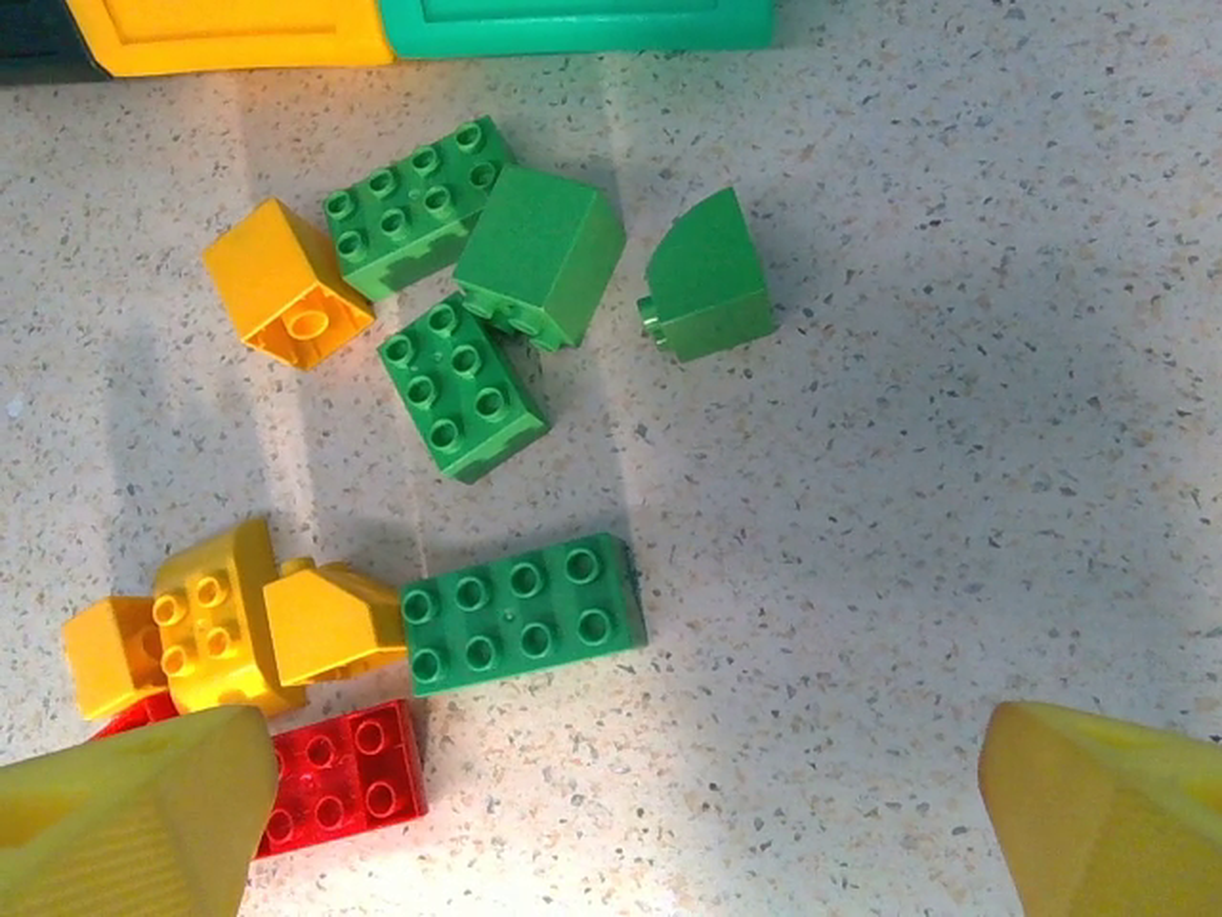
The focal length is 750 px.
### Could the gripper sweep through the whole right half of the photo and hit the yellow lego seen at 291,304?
no

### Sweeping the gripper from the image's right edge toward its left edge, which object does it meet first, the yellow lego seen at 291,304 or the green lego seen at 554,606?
the green lego

